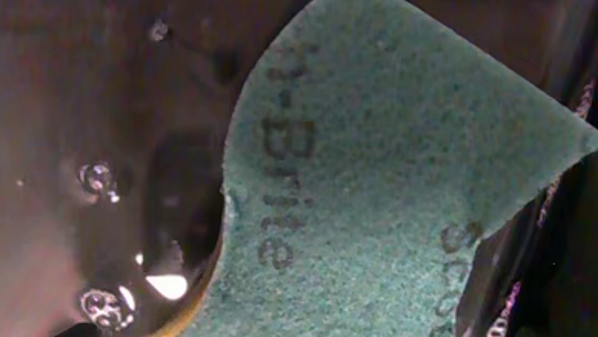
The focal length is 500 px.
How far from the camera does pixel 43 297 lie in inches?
5.62

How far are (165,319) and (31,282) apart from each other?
0.039 m

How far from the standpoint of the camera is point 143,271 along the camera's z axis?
0.143 m

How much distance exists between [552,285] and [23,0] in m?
0.157

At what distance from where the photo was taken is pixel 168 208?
0.140 meters

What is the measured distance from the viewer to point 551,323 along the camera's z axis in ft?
0.429

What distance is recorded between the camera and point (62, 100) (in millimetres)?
132

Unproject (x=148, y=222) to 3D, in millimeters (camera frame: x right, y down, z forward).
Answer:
(-42, 15, 140)

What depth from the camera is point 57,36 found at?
0.422 feet

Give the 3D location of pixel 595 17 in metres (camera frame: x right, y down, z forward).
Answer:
(0.081, -0.041, 0.135)

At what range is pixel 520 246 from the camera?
0.476 feet

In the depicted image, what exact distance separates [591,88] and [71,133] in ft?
0.464

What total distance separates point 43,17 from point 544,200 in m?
0.144

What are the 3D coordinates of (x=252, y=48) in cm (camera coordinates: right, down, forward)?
(-1.2, -3.2, 13.3)

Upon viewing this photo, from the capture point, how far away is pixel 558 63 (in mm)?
138

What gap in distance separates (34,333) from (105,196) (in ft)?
0.155

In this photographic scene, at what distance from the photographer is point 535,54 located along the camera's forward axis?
5.44 inches

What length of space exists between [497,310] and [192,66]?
112 mm
